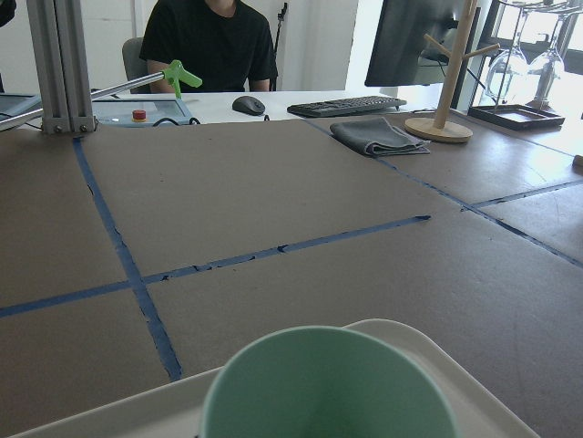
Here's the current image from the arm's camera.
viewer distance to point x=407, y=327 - 0.290 m.
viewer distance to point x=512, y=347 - 0.305 m.
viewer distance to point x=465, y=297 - 0.353 m.
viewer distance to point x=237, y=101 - 1.242 m.
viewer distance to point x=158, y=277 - 0.335 m.
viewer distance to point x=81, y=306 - 0.298 m.
